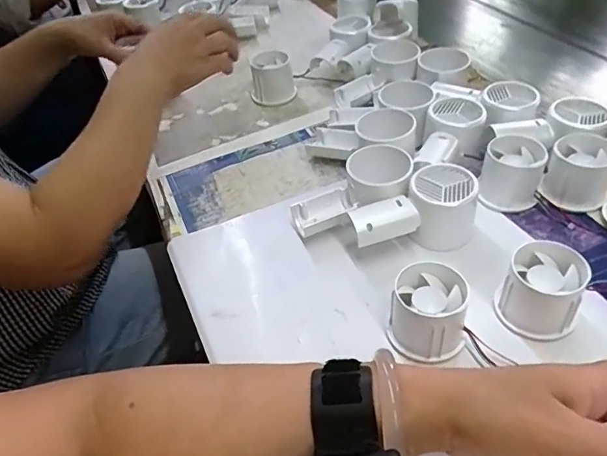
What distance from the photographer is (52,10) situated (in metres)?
1.021

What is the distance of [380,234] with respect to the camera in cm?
41.4

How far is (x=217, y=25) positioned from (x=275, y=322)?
317mm

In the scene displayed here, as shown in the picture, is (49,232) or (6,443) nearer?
(6,443)

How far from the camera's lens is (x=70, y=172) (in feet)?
1.436

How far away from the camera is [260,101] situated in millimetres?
630

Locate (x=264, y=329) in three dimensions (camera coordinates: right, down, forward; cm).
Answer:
(-3.1, 8.2, 39.5)

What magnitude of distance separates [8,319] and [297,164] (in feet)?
1.120

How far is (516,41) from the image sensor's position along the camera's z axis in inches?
100.79

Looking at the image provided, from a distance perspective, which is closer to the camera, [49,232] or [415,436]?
[415,436]

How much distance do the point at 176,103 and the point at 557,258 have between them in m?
0.469

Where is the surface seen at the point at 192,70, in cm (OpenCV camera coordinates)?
(-11.3, -16.1, 50.1)

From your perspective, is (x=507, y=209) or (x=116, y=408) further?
(x=507, y=209)

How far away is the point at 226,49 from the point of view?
0.536 m

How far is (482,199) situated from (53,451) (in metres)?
0.381

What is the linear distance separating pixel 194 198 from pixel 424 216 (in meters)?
0.235

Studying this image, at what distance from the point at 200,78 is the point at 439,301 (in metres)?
0.339

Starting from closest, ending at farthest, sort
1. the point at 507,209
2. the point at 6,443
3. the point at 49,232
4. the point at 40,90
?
1. the point at 6,443
2. the point at 49,232
3. the point at 507,209
4. the point at 40,90

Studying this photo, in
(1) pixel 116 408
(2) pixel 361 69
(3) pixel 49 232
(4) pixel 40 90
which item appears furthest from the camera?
(4) pixel 40 90

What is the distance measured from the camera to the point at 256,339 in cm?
39.0

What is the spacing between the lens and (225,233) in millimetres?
465

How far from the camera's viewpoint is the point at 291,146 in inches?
22.38

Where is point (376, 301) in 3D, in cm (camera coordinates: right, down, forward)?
(5.9, 6.0, 39.9)
